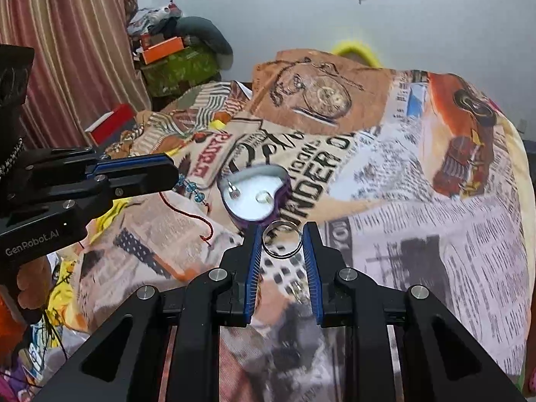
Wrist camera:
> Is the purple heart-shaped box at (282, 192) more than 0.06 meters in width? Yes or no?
Yes
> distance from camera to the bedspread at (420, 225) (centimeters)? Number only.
23.9
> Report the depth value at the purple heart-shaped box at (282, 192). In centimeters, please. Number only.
31.8
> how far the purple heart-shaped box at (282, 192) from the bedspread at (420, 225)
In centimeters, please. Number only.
18.4
